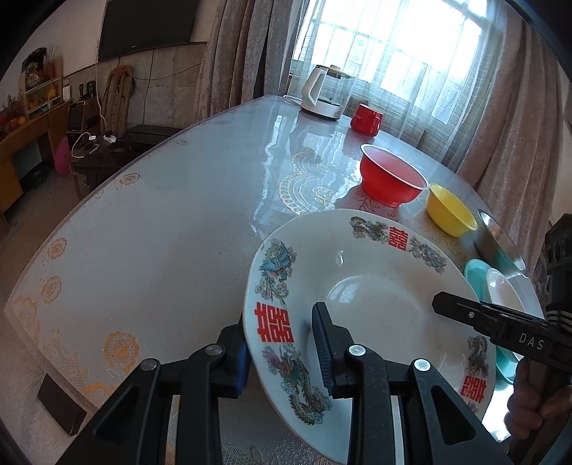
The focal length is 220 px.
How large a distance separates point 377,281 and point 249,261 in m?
0.105

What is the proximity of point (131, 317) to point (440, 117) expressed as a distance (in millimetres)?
1372

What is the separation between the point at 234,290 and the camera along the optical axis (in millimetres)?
148

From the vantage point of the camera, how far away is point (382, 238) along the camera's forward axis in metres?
0.178

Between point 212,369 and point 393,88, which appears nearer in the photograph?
point 212,369

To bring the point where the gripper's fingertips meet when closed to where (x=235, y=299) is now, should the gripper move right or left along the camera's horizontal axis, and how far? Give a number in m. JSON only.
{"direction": "left", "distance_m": 0.033}

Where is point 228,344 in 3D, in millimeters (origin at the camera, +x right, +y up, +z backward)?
(-23, -39, -82)

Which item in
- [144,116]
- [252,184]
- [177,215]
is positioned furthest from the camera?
[144,116]

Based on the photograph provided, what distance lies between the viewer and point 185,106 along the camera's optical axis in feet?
3.525

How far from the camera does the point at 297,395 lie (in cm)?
7.6

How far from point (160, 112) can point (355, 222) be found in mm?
1583

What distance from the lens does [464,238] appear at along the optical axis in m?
0.306

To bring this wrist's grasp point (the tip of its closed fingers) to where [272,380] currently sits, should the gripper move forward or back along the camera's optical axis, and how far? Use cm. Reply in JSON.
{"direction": "back", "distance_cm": 5.6}

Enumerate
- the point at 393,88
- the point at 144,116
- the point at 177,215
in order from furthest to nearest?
the point at 144,116 → the point at 393,88 → the point at 177,215

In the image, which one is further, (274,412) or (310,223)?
(310,223)

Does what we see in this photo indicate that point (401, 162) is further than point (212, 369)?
Yes

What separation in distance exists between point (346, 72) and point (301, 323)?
3.885 feet

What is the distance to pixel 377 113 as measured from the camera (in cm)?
50.4

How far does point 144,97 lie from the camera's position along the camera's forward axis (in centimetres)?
101.3

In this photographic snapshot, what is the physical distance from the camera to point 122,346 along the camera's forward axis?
0.100 metres

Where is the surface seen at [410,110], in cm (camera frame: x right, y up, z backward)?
(62.1, 68.5, -78.9)

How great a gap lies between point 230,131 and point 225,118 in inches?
3.29

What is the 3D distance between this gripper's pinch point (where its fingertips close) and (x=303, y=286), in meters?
0.018

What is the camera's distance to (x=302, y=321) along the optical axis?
0.395 ft

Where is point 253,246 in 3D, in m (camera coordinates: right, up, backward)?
(-0.025, 0.002, -0.179)

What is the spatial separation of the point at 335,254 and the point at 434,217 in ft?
0.815

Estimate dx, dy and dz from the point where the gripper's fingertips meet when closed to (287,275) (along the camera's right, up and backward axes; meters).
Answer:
(0.002, 0.020, 0.001)
